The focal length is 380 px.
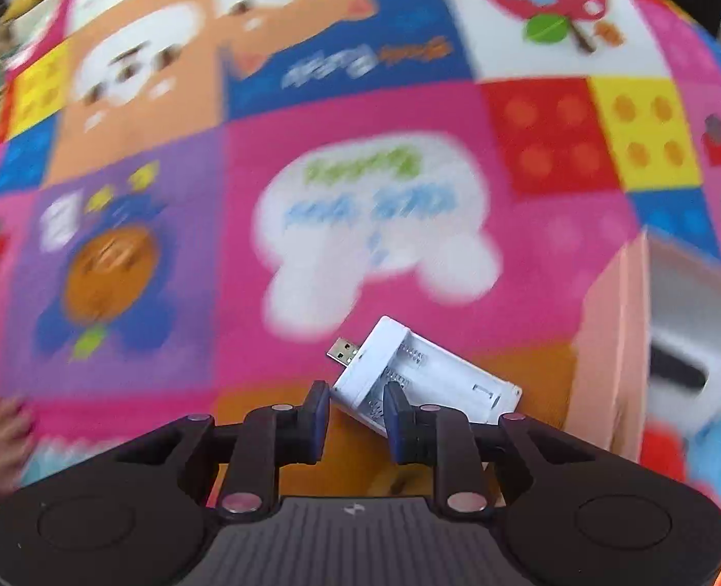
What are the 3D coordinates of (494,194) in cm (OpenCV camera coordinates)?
(7.5, -5.6, 20.1)

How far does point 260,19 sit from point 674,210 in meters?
0.335

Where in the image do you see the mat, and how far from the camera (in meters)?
[349,169], 0.209 meters

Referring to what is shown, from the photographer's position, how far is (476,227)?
19.5 cm

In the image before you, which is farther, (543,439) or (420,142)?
(420,142)

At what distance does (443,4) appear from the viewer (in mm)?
237

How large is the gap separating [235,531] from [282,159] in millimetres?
205

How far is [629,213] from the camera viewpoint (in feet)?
0.632

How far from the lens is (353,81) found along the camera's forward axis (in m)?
0.230

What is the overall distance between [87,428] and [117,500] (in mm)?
206

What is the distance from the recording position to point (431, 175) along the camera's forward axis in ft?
0.680

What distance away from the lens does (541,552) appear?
0.134 feet

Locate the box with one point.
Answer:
[611,343]

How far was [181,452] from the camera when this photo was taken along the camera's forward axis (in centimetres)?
6.8

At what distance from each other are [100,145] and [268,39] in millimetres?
159

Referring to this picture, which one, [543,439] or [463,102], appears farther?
[463,102]

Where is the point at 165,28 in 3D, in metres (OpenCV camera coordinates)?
(-0.172, -0.239, 0.251)

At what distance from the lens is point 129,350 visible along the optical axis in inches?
8.28
